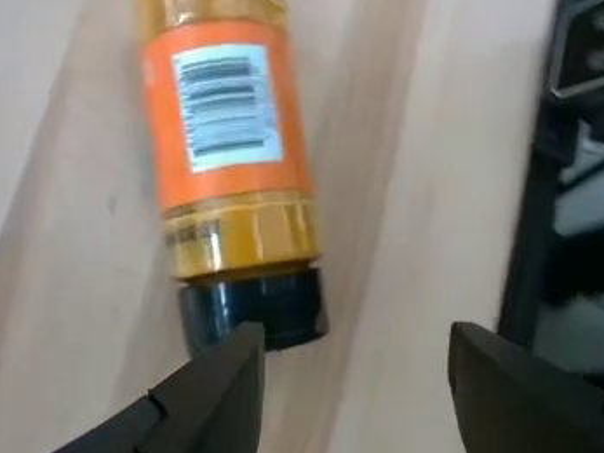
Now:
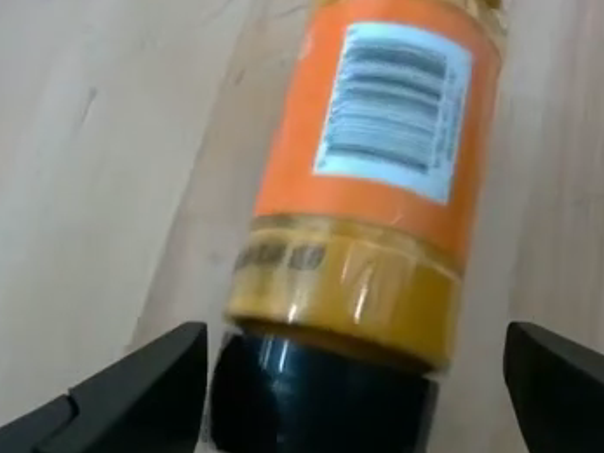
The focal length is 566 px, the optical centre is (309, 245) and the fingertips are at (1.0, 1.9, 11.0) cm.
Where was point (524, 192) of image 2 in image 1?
[324, 82]
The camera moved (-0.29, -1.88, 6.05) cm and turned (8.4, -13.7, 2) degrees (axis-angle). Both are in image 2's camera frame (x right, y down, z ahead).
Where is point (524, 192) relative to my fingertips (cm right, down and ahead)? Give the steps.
Same point in image 1: (324, 82)
Lens distortion: small
With the camera's turn undone = (324, 82) rotated by (-8.4, 13.7, -2) degrees = (456, 162)
Parallax in x = 456 - 524 = -68 px
Pixels from centre = 456 - 309 = 147 px
Depth = (focal length * move right - pixels from centre * move ahead) / parallax = (566 * (-0.29) - 147 * 6.05) / (-68) = (-164.14 - 889.35) / (-68) = -1053.49 / (-68) = 15.5 cm
Right of the camera = (x - centre x) * depth / focal length = (524 - 309) * 15.5 / 566 = 5.9 cm
Down from the camera = (y - centre y) * depth / focal length = (192 - 245) * 15.5 / 566 = -1.5 cm
From the fingertips = (right, down, depth) - fingertips = (5.9, -1.5, 15.5) - (1.0, 1.9, 11.0) = (4.9, -3.4, 4.5) cm
Between the fingers? no
